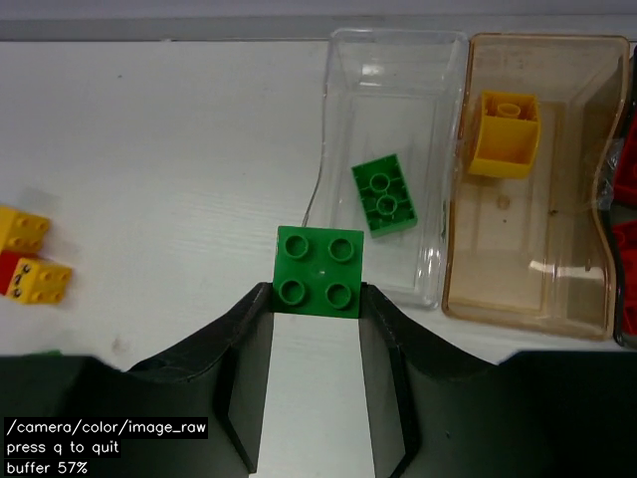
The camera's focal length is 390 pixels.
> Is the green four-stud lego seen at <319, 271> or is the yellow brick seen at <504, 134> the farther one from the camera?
yellow brick
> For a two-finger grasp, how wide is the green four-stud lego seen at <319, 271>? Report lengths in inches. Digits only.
1.2
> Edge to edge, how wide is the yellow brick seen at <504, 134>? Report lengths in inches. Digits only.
1.3
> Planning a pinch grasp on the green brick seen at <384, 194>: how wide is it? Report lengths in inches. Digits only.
1.2
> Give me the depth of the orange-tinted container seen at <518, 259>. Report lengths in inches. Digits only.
10.1
